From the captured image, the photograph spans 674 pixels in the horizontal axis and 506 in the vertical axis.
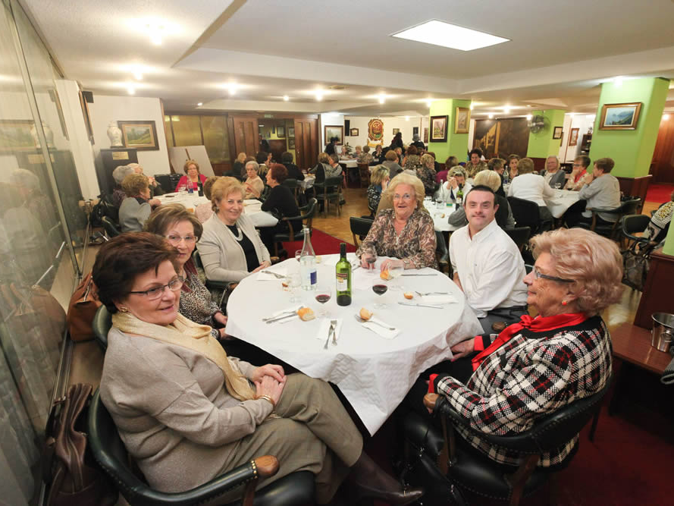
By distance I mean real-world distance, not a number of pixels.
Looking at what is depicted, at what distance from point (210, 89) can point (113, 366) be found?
776 cm

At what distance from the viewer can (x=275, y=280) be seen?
7.29 feet

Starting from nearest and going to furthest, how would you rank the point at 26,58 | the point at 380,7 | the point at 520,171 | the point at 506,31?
the point at 26,58, the point at 380,7, the point at 506,31, the point at 520,171

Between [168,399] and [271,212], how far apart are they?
3.45 m

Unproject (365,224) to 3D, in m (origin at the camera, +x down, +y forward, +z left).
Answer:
(-0.29, 3.44, -0.29)

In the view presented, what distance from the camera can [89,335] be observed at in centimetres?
209

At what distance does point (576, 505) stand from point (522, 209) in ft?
11.4

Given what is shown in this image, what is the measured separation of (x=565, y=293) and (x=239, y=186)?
2234 millimetres

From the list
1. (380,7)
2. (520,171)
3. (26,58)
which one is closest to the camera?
(26,58)

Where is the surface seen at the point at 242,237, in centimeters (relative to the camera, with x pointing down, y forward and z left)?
(-13, 284, 76)

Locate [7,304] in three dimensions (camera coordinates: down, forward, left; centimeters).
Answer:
(18, 124, 113)

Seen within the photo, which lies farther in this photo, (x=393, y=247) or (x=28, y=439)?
(x=393, y=247)

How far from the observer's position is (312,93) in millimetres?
8576

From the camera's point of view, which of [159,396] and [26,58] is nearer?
[159,396]

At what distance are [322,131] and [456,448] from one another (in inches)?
598

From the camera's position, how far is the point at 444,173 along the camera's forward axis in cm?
667

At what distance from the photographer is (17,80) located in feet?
7.16

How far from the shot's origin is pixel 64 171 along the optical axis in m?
3.88

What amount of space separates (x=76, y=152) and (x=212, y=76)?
8.38 ft

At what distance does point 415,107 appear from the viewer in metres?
12.2

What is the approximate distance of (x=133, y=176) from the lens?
4.04 m

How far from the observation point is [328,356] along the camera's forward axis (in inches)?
58.6

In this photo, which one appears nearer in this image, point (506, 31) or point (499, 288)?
point (499, 288)
